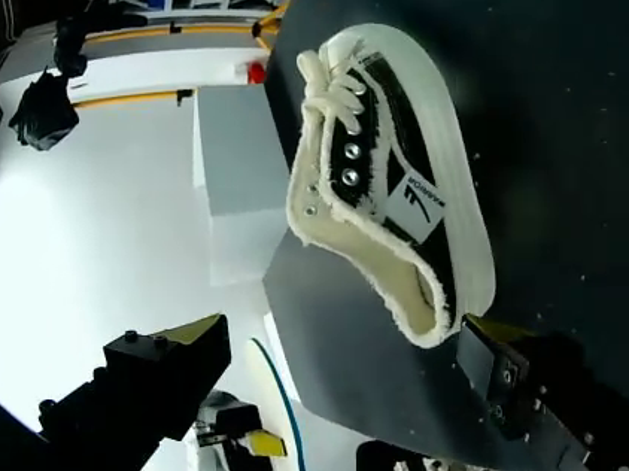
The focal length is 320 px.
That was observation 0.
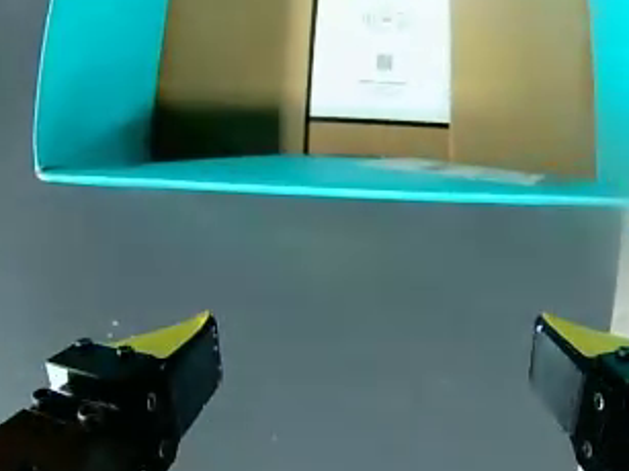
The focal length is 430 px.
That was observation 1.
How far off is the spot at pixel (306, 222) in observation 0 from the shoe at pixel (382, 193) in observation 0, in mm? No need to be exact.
Straight line: 75 mm.
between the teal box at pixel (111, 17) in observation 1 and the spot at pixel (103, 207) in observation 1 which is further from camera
My answer is the spot at pixel (103, 207) in observation 1.
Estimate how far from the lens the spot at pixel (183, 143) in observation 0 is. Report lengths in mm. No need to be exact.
1804 mm from the camera.
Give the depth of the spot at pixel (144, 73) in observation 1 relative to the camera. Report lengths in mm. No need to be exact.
324 mm.
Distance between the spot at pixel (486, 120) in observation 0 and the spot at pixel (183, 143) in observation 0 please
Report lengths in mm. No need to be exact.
Roughly 1946 mm in a straight line.
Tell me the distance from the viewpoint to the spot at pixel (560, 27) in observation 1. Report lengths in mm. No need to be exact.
298 mm, roughly.
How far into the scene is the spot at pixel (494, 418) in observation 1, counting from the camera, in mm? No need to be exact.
Looks like 363 mm.
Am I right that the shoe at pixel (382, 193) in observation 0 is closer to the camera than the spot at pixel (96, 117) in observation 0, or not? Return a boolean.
true
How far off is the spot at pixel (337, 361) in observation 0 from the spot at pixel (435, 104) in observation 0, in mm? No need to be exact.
~397 mm
